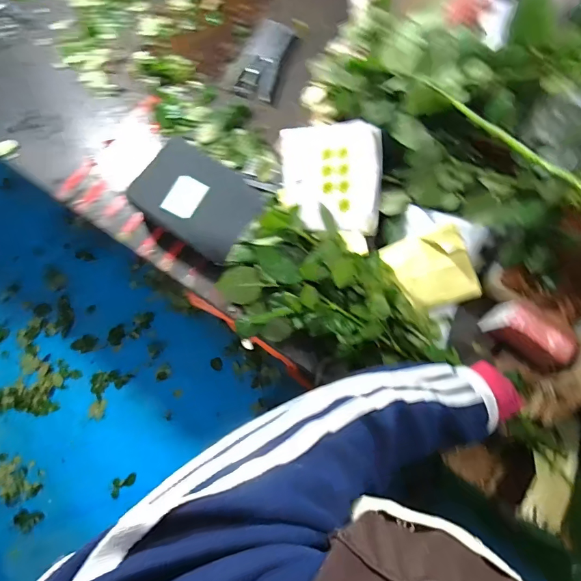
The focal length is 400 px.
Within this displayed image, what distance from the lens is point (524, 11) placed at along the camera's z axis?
1.851 feet

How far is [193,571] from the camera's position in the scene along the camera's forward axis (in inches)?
5.62

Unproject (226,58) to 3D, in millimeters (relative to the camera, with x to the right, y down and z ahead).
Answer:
(-131, -476, 819)

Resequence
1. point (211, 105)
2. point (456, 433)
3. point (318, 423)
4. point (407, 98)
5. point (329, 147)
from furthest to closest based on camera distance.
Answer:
point (211, 105)
point (329, 147)
point (407, 98)
point (456, 433)
point (318, 423)

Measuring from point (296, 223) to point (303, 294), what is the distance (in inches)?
4.65

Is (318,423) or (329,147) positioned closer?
(318,423)

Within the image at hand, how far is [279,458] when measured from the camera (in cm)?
22.7

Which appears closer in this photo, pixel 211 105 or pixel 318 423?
pixel 318 423

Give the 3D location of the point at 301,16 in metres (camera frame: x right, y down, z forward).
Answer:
(0.024, -0.579, 0.842)

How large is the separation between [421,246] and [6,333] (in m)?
1.553

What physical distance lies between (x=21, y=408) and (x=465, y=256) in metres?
1.553

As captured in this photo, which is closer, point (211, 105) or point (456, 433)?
point (456, 433)

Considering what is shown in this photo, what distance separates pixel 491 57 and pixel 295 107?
1.124 feet

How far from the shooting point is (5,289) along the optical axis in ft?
5.135

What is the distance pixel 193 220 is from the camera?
662 mm

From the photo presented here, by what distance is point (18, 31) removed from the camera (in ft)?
2.855

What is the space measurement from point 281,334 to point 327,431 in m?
0.390

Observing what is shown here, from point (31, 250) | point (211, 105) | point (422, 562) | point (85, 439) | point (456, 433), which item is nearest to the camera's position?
point (422, 562)

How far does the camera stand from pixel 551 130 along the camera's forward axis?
0.615 m

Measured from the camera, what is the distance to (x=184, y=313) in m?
1.494

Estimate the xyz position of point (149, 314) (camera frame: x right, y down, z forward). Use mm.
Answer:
(-539, 90, 1526)

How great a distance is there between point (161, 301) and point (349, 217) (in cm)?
101.1

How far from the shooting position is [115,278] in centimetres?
155.8
